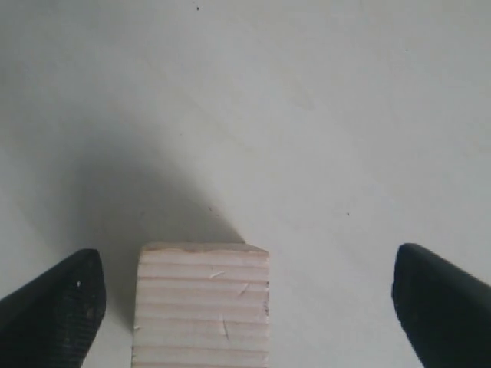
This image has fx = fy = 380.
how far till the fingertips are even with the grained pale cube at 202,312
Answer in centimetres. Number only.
1.4
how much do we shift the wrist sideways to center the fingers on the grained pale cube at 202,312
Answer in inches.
0.7 to the left
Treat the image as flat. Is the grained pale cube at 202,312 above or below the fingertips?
below
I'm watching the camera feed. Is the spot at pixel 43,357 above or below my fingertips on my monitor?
below
